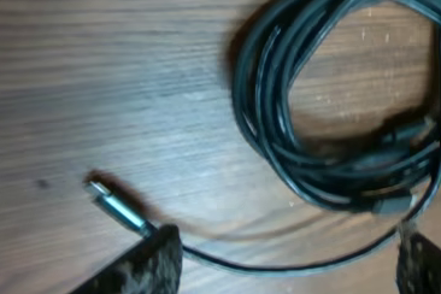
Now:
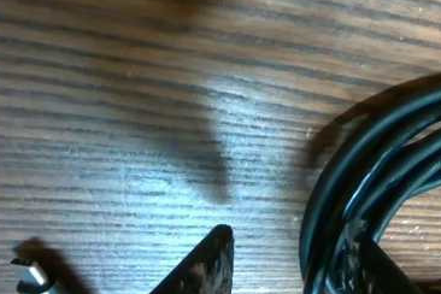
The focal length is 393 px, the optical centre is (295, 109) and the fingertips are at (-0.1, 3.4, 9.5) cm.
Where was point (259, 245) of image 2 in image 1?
[222, 133]
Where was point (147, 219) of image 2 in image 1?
[144, 128]
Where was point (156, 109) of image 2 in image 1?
[128, 50]
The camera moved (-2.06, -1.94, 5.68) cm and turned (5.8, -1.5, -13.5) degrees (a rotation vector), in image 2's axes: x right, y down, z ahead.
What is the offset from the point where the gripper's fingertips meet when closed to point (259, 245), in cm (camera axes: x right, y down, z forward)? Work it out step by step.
In image 1: (222, 133)
Lens distortion: small
Corrected for the turn = (222, 133) rotated by (-5.8, 1.5, 13.5) degrees = (224, 156)
Parallax in y = 156 − 245 = -89 px
Pixels from centre = 156 − 109 = 47 px
Depth = (focal length × move down − pixels from centre × move ahead) ÷ parallax = (393 × (-1.94) − 47 × 5.68) ÷ (-89) = (-762.42 − 266.96) ÷ (-89) = -1029.38 ÷ (-89) = 11.6 cm
Right of the camera = (x − centre x) × depth ÷ focal length = (259 − 295) × 11.6 ÷ 393 = -1.1 cm
Down from the camera = (y − centre y) × depth ÷ focal length = (245 − 109) × 11.6 ÷ 393 = 4.0 cm
From the fingertips = (right, down, depth) − fingertips = (-1.1, 4.0, 11.6) − (-0.1, 3.4, 9.5) = (-1.0, 0.6, 2.1) cm
Between the fingers? no
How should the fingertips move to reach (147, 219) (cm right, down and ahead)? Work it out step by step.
In image 1: (144, 128)
Lens distortion: small
Corrected for the turn = (144, 128) rotated by (-5.8, 1.5, 13.5) degrees = (150, 133)
Parallax in y = 133 − 219 = -86 px
Pixels from centre = 133 − 109 = 24 px
Depth = (focal length × move down − pixels from centre × move ahead) ÷ parallax = (393 × (-1.94) − 24 × 5.68) ÷ (-86) = (-762.42 − 136.32) ÷ (-86) = -898.74 ÷ (-86) = 10.5 cm
Right of the camera = (x − centre x) × depth ÷ focal length = (147 − 295) × 10.5 ÷ 393 = -4.0 cm
Down from the camera = (y − centre y) × depth ÷ focal length = (219 − 109) × 10.5 ÷ 393 = 2.9 cm
From the fingertips = (right, down, depth) − fingertips = (-4.0, 2.9, 10.5) − (-0.1, 3.4, 9.5) = (-3.9, -0.5, 1.0) cm
Between the fingers? maybe
